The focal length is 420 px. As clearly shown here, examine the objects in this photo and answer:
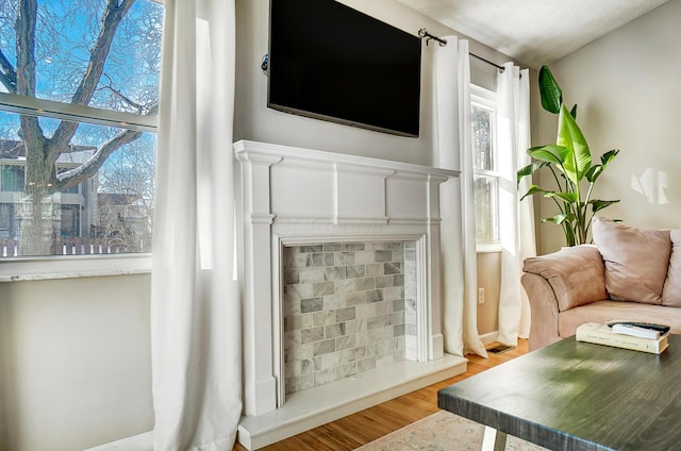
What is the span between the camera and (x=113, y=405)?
169cm

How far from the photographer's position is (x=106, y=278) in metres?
1.68

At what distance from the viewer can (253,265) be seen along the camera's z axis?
1.92m

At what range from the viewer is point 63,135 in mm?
1637

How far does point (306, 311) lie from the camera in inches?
88.2

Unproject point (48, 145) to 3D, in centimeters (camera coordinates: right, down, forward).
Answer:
(-111, -31, 160)

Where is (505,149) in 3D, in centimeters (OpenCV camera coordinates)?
(138, -63, 351)

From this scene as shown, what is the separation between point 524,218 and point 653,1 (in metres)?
1.98

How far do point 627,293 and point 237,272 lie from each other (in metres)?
2.26

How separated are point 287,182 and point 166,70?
0.70 metres

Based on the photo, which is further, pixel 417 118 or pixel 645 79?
pixel 645 79

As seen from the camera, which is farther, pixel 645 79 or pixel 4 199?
pixel 645 79

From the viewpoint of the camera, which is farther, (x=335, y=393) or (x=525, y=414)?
(x=335, y=393)

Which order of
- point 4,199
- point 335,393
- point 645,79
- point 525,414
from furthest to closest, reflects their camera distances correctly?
point 645,79 → point 335,393 → point 4,199 → point 525,414

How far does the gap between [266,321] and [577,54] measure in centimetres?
379

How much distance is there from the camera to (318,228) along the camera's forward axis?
85.7 inches

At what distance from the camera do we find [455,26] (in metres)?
3.18

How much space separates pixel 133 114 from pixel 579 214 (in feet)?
10.7

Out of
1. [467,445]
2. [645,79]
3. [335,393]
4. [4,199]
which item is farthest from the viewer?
[645,79]

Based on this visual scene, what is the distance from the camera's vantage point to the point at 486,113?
11.8 feet

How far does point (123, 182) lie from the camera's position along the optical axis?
177 centimetres

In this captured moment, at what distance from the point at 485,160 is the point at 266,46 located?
7.13 feet

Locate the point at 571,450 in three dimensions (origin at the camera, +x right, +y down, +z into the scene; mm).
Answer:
(510, 496, 928)
